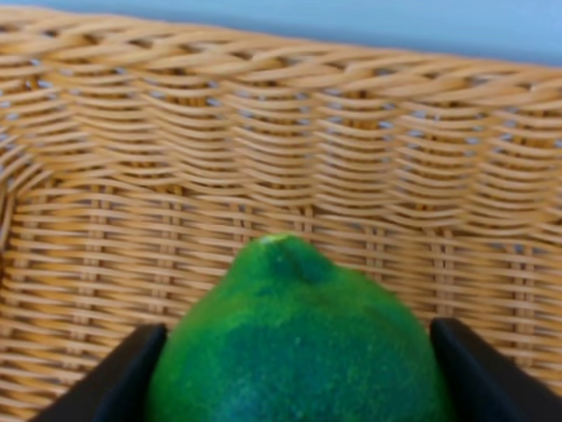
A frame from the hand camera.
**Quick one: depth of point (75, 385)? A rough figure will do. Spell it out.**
One hundred four millimetres.

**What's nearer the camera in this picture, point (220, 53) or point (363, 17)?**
Point (220, 53).

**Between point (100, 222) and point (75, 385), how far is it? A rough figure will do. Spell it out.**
One hundred forty millimetres.

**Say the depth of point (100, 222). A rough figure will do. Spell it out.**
Two hundred thirty-five millimetres.

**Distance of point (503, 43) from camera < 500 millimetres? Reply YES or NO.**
YES.

